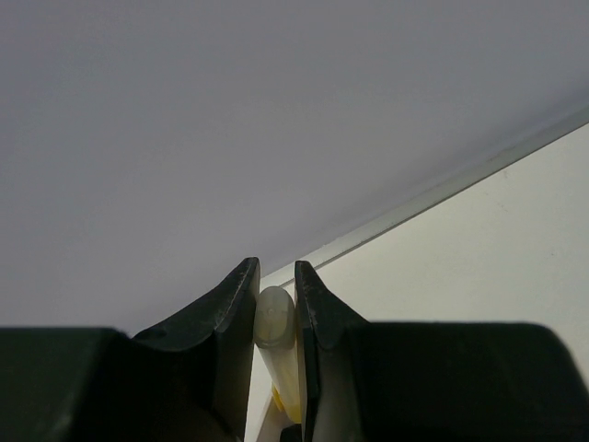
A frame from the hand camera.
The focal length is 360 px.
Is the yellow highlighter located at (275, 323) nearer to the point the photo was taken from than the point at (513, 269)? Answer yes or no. Yes.
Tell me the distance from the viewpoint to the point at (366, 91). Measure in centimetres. About 31.0 cm.
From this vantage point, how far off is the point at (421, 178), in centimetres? About 43.3 cm.
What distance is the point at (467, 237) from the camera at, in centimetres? About 38.0 cm.
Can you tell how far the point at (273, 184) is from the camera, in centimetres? About 34.3 cm.
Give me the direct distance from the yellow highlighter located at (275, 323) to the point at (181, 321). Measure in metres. About 0.046 m.
